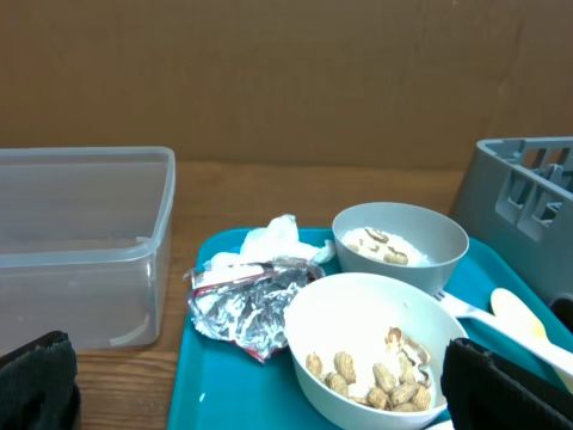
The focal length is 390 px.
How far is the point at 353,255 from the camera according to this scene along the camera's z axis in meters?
0.33

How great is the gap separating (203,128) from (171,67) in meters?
0.10

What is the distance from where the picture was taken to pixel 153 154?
0.37 m

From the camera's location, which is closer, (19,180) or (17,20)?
(19,180)

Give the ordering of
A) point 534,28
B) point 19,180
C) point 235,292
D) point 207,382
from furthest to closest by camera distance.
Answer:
point 534,28 → point 19,180 → point 235,292 → point 207,382

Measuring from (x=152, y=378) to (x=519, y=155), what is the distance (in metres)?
0.45

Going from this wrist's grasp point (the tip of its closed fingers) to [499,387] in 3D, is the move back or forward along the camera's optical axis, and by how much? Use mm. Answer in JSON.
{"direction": "back", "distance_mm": 18}

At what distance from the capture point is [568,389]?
0.941 feet

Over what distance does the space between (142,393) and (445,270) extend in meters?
0.25

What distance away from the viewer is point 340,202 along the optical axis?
0.52m

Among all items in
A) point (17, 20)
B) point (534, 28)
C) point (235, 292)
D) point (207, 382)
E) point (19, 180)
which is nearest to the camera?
point (207, 382)

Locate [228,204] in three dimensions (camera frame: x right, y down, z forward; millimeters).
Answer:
(-75, -13, 495)

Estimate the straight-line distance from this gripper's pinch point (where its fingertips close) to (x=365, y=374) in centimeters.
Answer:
20.0

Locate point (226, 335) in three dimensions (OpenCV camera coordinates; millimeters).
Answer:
(-46, 91, 290)

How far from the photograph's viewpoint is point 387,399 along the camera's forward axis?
0.25 meters

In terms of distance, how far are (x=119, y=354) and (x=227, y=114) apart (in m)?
0.40

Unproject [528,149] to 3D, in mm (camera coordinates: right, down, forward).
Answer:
(277, -75, 463)

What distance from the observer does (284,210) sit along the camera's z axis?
48.9 cm

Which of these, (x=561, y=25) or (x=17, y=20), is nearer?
(x=17, y=20)

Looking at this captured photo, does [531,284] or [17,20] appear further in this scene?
[17,20]

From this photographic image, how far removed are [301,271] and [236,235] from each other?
0.10 metres

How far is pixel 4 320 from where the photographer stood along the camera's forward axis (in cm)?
24.8

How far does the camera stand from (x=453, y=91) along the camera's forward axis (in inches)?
22.86

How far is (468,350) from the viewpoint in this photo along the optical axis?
0.09 metres

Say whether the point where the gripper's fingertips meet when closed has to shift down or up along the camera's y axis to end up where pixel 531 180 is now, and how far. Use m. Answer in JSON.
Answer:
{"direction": "up", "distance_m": 0.065}

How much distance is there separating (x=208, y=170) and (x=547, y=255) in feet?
1.41

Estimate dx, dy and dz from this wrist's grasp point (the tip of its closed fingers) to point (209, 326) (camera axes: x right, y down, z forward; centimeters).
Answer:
(-5.1, 5.1, 19.6)
